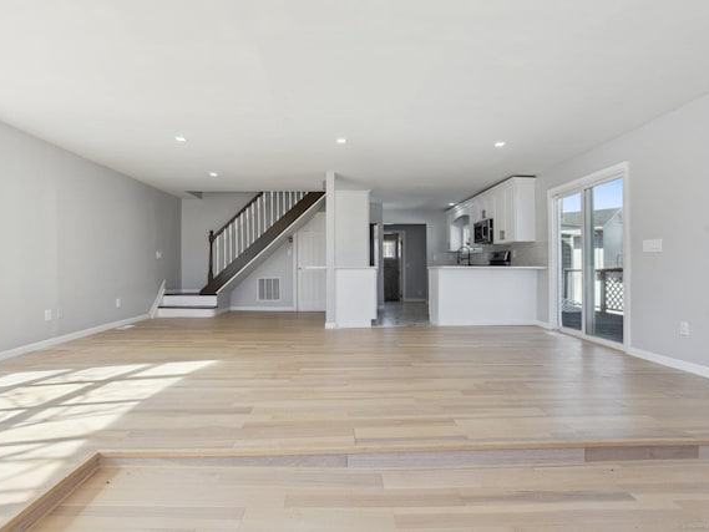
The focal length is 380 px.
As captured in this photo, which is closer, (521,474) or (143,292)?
(521,474)

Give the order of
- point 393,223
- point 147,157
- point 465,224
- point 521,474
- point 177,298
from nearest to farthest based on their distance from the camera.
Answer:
1. point 521,474
2. point 147,157
3. point 177,298
4. point 465,224
5. point 393,223

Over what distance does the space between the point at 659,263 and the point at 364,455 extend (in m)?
3.75

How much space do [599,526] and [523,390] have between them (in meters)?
1.43

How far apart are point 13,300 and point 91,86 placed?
2.54m

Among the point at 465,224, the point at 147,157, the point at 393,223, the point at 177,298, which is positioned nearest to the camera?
the point at 147,157

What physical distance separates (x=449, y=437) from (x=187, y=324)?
5546mm

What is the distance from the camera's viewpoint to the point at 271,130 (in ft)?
13.8

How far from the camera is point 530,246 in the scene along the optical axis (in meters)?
6.61

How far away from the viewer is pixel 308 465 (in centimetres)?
202

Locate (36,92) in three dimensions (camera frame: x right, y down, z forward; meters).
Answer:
(-2.74, -1.49, 3.19)

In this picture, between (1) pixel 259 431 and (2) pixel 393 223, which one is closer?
(1) pixel 259 431

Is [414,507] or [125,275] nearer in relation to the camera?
[414,507]

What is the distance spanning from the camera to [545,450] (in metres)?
2.12

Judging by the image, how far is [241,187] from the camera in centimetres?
724

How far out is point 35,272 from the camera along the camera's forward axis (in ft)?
14.1

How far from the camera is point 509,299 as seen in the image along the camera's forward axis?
255 inches

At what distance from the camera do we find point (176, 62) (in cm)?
276

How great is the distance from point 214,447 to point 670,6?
11.8 feet

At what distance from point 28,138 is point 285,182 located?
11.9ft

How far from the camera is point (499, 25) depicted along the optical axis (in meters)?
2.41

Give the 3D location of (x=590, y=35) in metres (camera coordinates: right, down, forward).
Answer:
(1.53, -1.50, 2.51)

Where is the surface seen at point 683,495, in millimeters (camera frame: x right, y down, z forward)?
(1545, 1079, 1829)
